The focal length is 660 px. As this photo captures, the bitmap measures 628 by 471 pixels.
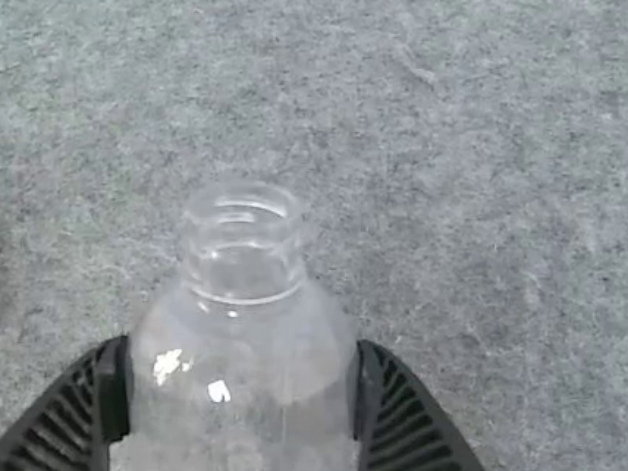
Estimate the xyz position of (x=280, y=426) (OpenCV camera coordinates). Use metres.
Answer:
(-0.006, 0.036, 0.124)

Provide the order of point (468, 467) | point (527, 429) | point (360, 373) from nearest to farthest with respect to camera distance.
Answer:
point (468, 467) < point (360, 373) < point (527, 429)

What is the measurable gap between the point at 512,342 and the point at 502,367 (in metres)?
0.010

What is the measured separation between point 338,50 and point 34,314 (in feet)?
0.593

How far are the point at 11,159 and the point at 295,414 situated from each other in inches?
8.82

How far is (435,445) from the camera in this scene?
103 millimetres

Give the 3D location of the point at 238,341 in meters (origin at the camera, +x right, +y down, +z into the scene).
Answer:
(-0.014, 0.020, 0.122)

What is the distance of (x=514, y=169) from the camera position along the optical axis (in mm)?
279

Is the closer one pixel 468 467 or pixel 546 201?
pixel 468 467

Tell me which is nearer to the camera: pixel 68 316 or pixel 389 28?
pixel 68 316

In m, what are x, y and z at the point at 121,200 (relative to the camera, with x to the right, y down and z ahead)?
(-0.082, -0.015, 0.278)

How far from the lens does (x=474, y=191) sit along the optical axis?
0.900ft

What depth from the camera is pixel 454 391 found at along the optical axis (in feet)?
0.766

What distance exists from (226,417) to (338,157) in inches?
7.04

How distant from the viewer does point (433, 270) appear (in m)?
0.257

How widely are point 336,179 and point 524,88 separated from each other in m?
0.094

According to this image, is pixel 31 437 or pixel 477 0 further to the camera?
pixel 477 0

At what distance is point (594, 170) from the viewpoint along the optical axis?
27.8 cm

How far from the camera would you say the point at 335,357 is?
128 mm

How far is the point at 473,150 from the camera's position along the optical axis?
285 mm

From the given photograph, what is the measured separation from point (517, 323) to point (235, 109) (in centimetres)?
15.2

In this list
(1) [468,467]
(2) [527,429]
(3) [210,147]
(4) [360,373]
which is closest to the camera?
(1) [468,467]

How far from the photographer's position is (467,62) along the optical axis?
0.310 m
